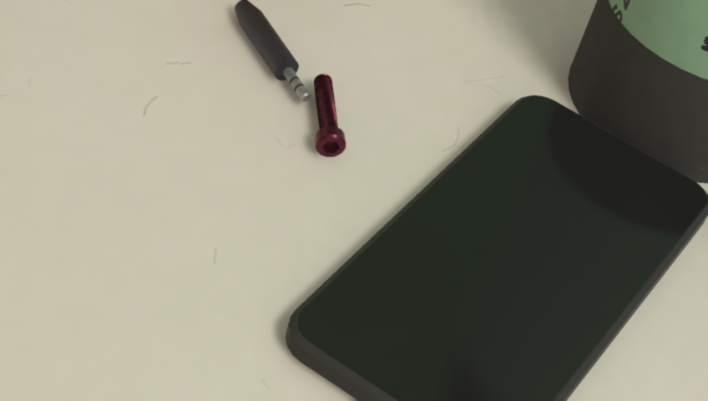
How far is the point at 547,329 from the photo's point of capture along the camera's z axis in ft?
1.430

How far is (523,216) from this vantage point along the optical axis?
46.8 cm

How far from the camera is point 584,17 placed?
0.566 m

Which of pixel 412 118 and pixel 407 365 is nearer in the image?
pixel 407 365

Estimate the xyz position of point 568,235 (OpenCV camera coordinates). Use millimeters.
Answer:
(64, 10, 466)

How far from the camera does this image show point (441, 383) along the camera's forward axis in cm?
41.3

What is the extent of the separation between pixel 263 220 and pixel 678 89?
0.138 m

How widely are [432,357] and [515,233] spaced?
0.197ft

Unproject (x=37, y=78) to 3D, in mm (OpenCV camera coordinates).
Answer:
(-96, -37, 477)

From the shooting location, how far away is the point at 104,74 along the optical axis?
48.5cm

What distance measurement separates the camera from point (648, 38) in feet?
1.600

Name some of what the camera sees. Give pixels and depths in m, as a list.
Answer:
- phone (503, 267): 0.450 m
- plug (270, 46): 0.501 m

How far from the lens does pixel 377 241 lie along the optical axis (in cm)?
44.6

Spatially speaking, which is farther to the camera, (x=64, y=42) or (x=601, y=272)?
(x=64, y=42)

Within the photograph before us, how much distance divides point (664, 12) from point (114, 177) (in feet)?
0.567

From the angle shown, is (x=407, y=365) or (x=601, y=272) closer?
(x=407, y=365)

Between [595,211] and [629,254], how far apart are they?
0.061ft

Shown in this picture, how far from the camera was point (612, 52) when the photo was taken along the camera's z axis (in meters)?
0.503
